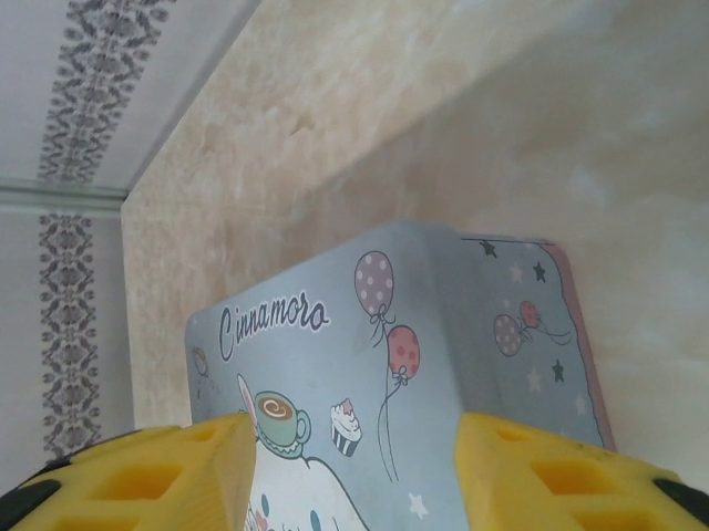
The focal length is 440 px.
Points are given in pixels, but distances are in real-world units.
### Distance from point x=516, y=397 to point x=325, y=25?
23.8 cm

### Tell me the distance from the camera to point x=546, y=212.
15.6 cm

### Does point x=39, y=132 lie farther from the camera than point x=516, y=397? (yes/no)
Yes

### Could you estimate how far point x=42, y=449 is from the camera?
60.1 cm

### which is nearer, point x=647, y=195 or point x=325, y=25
Point x=647, y=195

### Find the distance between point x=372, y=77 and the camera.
22.6 cm

